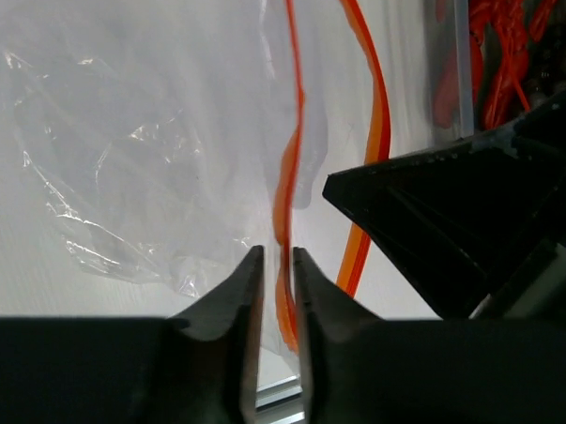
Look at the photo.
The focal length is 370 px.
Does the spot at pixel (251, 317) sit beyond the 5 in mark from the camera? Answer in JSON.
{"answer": false}
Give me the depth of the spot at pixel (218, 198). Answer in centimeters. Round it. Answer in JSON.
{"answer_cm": 34}
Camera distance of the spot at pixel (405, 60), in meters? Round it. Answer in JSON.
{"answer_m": 0.35}
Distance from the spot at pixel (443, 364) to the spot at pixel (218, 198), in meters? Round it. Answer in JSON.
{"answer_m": 0.31}
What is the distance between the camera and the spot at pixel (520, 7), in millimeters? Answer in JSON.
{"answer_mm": 332}
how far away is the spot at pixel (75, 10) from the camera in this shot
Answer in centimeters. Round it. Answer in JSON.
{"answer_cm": 29}
